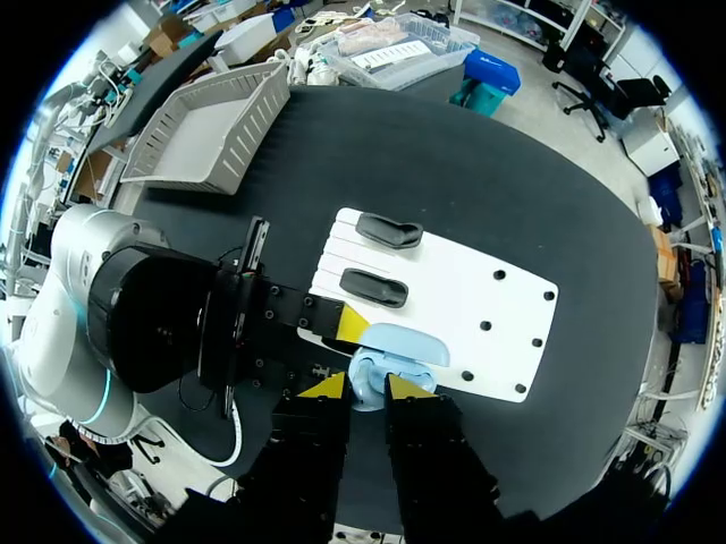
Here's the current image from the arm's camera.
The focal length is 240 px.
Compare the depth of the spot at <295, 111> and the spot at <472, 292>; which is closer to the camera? the spot at <472, 292>
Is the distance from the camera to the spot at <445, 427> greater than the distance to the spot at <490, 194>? no
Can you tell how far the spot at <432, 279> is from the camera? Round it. approx. 26 cm
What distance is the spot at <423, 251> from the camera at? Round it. approx. 26 cm
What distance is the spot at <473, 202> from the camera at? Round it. approx. 27 cm
